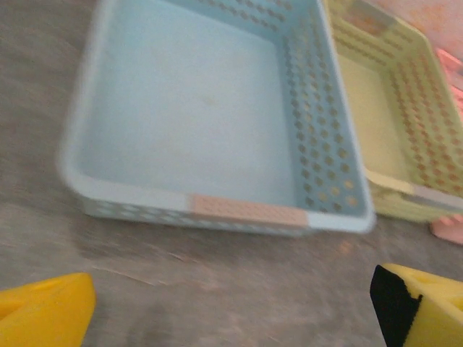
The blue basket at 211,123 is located 8 inches from the end effector's fingertips.
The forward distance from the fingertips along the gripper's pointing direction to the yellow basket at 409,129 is 13 inches.
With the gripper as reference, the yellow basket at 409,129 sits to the right.
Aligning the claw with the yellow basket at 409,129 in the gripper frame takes 10 inches right and 2 inches down.
